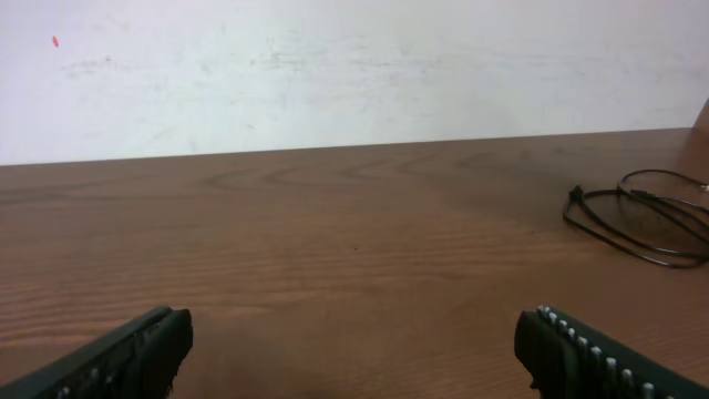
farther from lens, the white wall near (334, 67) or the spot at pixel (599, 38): spot at pixel (599, 38)
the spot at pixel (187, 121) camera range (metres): 0.54
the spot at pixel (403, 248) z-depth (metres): 0.40
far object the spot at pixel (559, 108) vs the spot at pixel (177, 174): spot at pixel (559, 108)
